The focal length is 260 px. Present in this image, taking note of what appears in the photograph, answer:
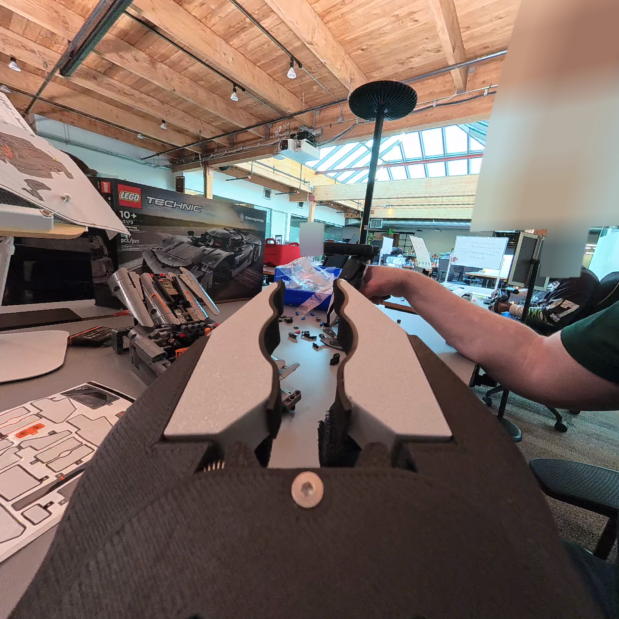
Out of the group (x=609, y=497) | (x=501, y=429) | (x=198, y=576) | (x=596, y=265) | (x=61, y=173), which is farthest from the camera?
(x=596, y=265)

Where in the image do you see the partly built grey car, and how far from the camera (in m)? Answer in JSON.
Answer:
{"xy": [164, 311], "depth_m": 0.328}

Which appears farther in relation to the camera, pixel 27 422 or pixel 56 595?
pixel 27 422

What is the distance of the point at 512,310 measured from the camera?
1.76 meters

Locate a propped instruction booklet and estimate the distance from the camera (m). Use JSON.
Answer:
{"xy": [40, 174], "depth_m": 0.382}

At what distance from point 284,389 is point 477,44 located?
183.79 inches

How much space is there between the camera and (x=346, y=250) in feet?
1.75

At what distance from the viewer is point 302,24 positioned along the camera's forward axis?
2.73m

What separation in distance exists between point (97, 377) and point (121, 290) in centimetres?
10.7

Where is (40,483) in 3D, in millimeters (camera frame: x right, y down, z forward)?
(-176, 114, 169)

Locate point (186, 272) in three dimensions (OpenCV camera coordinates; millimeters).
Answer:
(-194, -58, 408)

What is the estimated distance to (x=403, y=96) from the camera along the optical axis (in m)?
1.50

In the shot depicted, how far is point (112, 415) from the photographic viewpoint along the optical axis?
238 mm

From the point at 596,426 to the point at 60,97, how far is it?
329.86 inches

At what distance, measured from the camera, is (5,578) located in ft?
0.41

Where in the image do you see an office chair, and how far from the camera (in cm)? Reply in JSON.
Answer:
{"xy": [579, 486], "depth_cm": 36.8}

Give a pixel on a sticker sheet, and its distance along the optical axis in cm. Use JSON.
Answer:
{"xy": [50, 445], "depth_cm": 19.9}

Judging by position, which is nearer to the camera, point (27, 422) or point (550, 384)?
point (27, 422)

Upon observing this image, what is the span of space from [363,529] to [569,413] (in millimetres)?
2727

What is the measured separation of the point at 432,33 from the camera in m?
2.93

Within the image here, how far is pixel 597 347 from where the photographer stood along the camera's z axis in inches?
13.02
